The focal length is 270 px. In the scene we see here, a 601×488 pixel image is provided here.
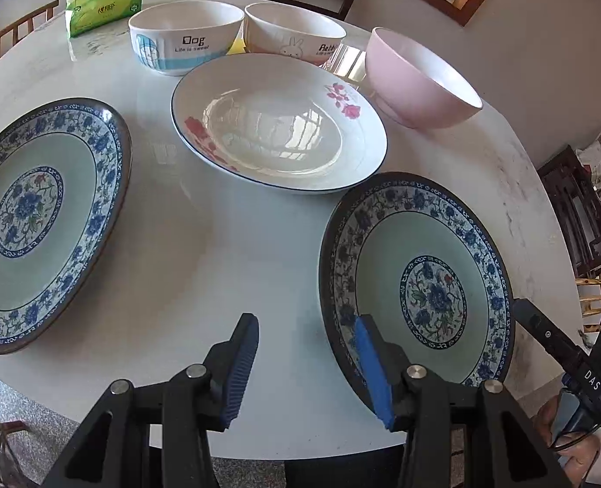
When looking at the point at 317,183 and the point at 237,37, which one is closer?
the point at 317,183

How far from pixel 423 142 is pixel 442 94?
0.287 feet

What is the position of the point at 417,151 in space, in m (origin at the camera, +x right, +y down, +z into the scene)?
(0.126, -0.101, 0.259)

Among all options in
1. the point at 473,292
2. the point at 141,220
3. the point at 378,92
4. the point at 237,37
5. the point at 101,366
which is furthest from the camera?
the point at 237,37

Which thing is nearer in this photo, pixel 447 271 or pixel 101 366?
pixel 101 366

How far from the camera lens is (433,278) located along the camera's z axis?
18.6 centimetres

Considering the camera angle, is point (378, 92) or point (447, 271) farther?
point (378, 92)

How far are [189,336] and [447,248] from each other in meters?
0.201

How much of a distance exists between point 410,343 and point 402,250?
0.066 meters

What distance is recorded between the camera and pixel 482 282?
0.197m

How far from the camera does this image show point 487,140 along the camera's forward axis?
382 mm

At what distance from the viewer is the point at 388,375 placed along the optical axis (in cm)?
7.4

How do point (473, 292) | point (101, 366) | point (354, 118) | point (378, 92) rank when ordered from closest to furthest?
1. point (101, 366)
2. point (473, 292)
3. point (354, 118)
4. point (378, 92)

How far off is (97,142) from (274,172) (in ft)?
0.434

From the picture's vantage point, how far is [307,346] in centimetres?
14.0

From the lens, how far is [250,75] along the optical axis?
20.5 cm

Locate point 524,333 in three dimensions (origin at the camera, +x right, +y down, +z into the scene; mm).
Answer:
(248, 99, 206)

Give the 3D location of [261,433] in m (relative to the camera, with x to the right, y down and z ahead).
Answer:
(-0.021, 0.098, 0.112)

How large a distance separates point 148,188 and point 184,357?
0.104 meters

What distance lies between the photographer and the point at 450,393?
6.5 centimetres

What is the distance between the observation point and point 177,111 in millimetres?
148

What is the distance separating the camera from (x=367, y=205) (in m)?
0.176

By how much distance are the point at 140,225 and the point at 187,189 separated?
1.49 inches
